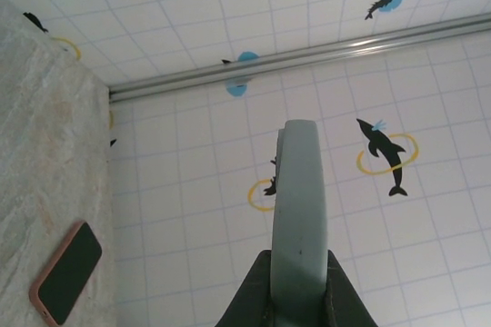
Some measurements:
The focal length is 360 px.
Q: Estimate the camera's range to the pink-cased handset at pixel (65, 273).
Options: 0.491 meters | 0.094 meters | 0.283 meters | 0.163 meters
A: 0.491 meters
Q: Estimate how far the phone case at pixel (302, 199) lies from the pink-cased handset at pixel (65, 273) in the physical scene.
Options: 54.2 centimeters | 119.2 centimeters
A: 54.2 centimeters
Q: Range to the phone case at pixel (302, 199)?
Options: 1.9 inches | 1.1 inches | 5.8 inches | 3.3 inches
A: 3.3 inches
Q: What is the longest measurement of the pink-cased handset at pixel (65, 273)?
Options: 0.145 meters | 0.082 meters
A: 0.145 meters
